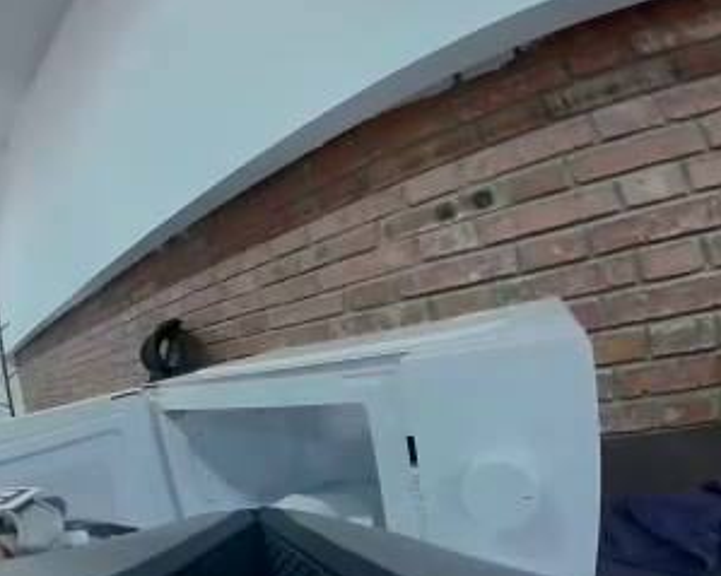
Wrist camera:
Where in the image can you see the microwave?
(481,447)
